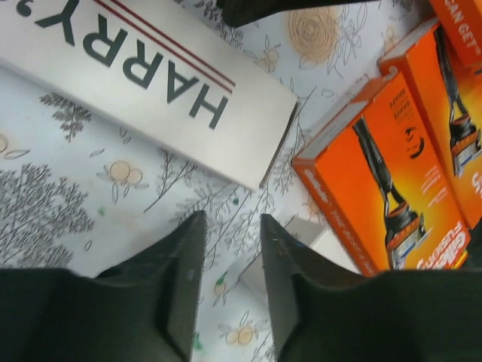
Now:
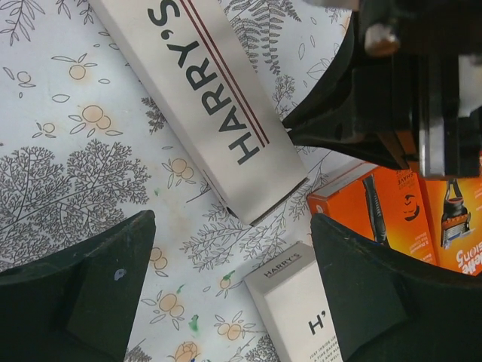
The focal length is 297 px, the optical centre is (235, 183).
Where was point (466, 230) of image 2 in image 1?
[478, 149]
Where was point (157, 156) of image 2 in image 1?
[86, 167]
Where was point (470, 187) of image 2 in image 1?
[475, 100]
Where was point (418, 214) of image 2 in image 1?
[423, 147]
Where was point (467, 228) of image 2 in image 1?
[478, 148]
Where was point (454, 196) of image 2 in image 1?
[459, 115]
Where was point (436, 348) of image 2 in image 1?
on the gripper
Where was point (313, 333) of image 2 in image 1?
hidden
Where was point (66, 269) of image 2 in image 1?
on the gripper
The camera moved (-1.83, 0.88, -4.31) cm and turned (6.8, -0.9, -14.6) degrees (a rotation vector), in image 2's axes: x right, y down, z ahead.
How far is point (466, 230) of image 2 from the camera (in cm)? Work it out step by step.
Same point in image 1: (478, 149)
Lens distortion: small
With the camera's turn undone = (478, 149) rotated by (-6.8, 0.9, 14.6) degrees = (484, 248)
Shift in x = 484 - 466 = 18 px
Pixels from centre = 484 - 235 = 249 px
Depth = (focal length * move right - pixels from centre * move ahead) / shift = (297 * (-1.83) - 249 * (-4.31)) / 18 = (-543.51 - (-1073.19)) / 18 = 529.68 / 18 = 29.4 cm
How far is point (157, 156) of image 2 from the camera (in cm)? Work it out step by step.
Same point in image 1: (86, 167)
Lens distortion: small
With the camera's turn undone = (86, 167) rotated by (-6.8, 0.9, 14.6) degrees = (97, 166)
Shift in x = 97 - 157 = -60 px
Pixels from centre = 97 - 235 = -138 px
Depth = (focal length * move right - pixels from centre * move ahead) / shift = (297 * (-1.83) - (-138) * (-4.31)) / (-60) = (-543.51 - 594.78) / (-60) = -1138.29 / (-60) = 19.0 cm
